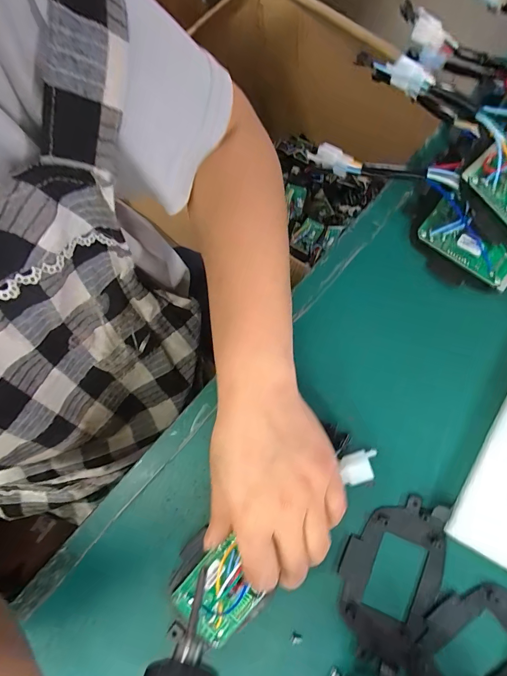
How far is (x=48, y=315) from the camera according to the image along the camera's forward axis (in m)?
0.251

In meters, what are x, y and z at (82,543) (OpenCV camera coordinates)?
(-0.132, 0.163, 0.257)

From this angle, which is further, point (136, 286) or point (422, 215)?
point (136, 286)

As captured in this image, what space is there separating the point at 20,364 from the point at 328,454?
9.06 inches

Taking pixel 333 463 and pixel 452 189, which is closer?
pixel 333 463

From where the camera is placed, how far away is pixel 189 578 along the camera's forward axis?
23.3cm

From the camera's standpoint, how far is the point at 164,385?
0.374m

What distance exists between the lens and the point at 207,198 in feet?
0.805

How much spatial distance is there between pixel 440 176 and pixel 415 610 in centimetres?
32.9

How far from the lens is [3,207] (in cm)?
18.8

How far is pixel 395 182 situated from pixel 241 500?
0.275 metres

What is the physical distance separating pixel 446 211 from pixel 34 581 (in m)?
0.438

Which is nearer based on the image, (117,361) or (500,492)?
(500,492)

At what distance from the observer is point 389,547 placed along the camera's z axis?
222 millimetres

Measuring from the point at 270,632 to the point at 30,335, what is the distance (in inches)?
10.94

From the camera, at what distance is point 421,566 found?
0.707 feet

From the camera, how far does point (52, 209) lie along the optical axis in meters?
0.206

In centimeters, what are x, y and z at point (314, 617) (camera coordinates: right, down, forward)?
(4.5, 20.4, 22.0)

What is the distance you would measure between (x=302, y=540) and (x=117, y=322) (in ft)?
0.783

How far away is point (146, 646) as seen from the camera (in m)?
0.233

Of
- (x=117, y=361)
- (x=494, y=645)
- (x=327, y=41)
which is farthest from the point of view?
(x=327, y=41)

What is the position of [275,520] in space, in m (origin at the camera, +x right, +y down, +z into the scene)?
(0.014, 0.110, 0.186)

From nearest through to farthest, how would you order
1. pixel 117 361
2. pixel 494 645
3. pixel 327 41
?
pixel 494 645
pixel 117 361
pixel 327 41
